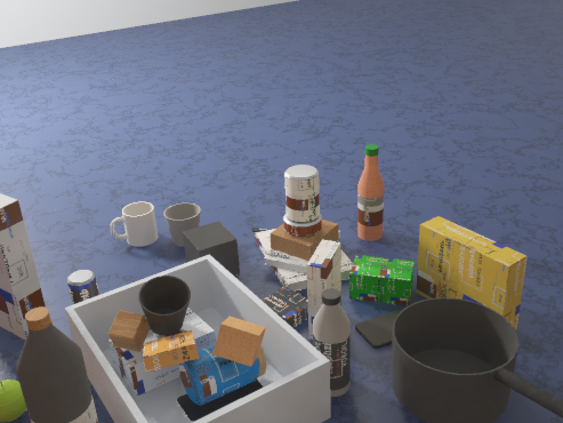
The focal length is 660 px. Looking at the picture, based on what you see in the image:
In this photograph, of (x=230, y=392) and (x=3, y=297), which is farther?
(x=3, y=297)

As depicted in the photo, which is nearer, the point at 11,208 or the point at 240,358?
the point at 240,358

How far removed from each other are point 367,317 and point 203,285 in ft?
1.104

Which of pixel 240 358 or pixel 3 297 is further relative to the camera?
pixel 3 297

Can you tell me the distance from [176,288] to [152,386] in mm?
177

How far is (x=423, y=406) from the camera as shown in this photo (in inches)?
42.01

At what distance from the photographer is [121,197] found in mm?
1863

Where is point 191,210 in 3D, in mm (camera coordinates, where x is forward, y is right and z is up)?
(1633, -225, 1)

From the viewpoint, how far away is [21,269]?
1.252 meters

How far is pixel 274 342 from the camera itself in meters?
1.165

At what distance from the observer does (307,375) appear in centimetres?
102.2

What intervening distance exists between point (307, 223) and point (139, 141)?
1004mm

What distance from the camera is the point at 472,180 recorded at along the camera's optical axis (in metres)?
1.856

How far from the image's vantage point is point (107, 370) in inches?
40.92

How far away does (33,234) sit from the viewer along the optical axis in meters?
1.691

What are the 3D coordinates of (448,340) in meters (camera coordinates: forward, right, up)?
(1.218, 0.305, -0.235)

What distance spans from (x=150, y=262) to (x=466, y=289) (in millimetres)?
719
